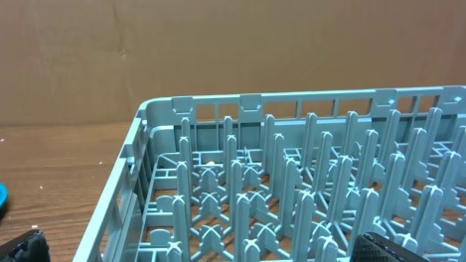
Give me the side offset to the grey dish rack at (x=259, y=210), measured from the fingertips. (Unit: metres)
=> Right by 0.065 metres
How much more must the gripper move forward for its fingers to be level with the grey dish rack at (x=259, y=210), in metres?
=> 0.223 metres
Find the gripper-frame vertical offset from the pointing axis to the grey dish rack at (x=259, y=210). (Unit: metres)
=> Down by 0.163 metres
